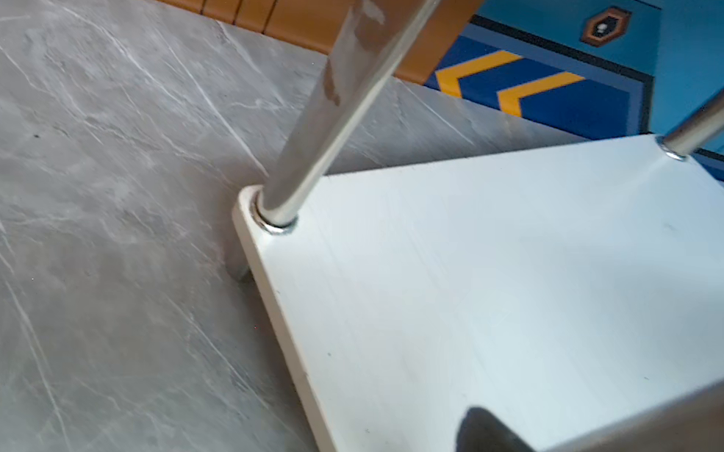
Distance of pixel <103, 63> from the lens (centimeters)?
About 37.6 cm from the camera.
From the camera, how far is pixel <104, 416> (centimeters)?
About 25.4 cm from the camera.
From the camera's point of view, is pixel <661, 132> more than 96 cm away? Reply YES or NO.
NO
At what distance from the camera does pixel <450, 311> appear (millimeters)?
About 327 mm from the camera.
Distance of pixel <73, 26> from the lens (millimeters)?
Its depth is about 381 mm.
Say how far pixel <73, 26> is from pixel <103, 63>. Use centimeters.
Around 5.2 cm, point to point.
